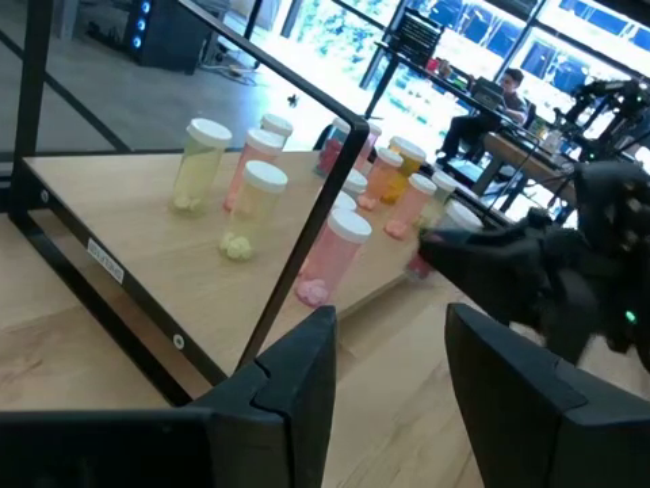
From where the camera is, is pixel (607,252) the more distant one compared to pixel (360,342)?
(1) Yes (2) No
2
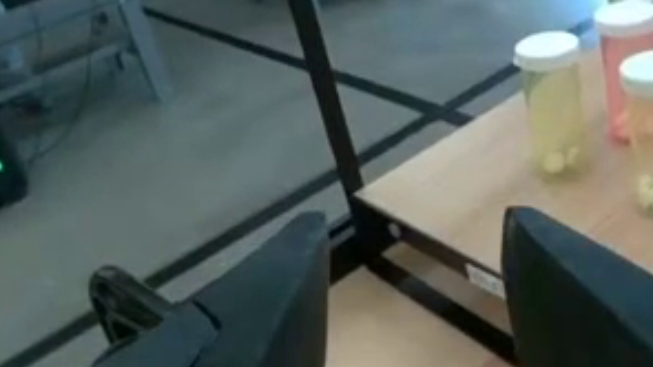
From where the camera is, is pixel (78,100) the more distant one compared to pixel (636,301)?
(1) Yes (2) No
1
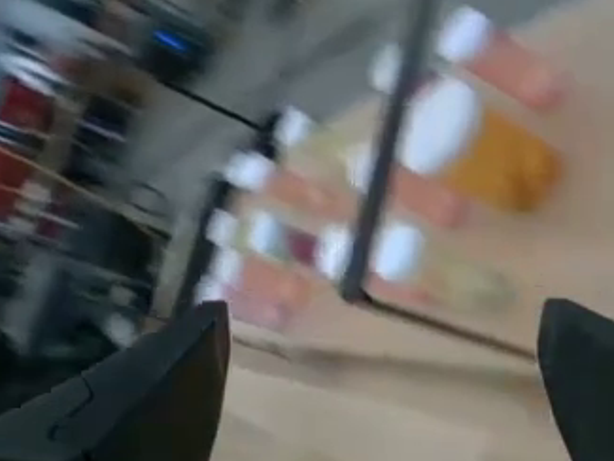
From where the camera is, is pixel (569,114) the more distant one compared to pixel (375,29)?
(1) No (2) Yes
1
